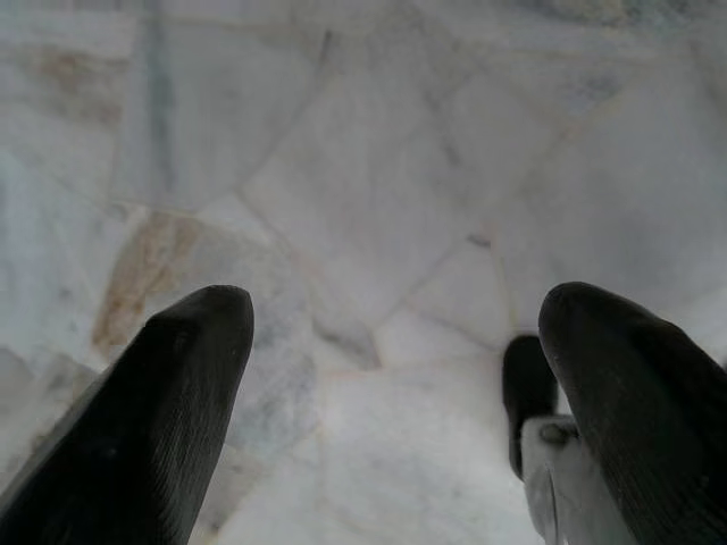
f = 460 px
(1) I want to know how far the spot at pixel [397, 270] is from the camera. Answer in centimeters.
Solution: 69
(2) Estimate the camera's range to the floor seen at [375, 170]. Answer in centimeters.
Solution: 69
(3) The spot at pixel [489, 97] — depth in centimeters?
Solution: 66
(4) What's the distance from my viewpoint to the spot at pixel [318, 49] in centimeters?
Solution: 72
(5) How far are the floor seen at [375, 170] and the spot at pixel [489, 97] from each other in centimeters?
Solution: 19
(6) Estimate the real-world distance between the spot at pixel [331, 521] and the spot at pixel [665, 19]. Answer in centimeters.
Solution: 85
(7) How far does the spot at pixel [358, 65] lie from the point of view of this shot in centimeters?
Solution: 70
